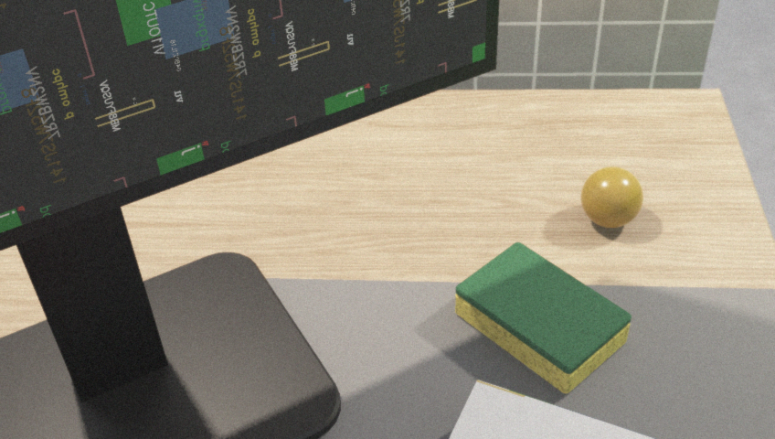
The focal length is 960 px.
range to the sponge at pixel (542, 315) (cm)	59.2
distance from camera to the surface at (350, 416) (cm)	57.3
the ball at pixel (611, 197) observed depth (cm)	65.7
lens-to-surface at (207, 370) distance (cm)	59.0
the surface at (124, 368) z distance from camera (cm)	57.7
